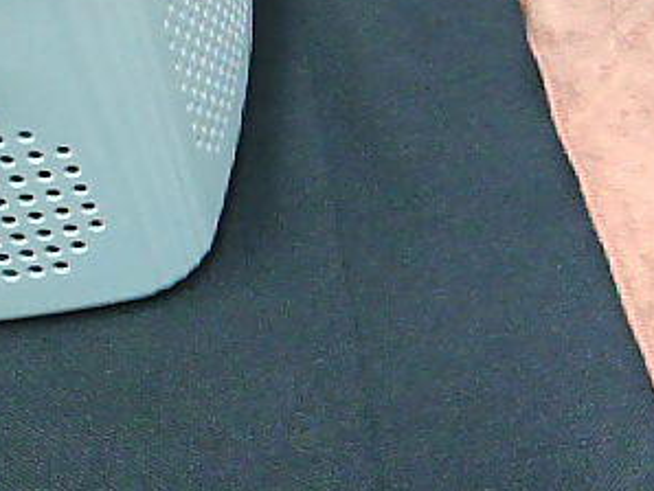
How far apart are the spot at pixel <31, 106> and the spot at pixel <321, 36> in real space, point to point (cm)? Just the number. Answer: 23.8
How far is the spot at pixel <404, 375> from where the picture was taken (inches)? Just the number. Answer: 17.3
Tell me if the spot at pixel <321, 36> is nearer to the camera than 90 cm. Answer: yes
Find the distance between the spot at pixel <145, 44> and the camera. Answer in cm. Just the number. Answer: 40.8
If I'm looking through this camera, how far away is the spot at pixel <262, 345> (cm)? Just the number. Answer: 45.9
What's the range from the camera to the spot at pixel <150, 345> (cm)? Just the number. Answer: 46.6
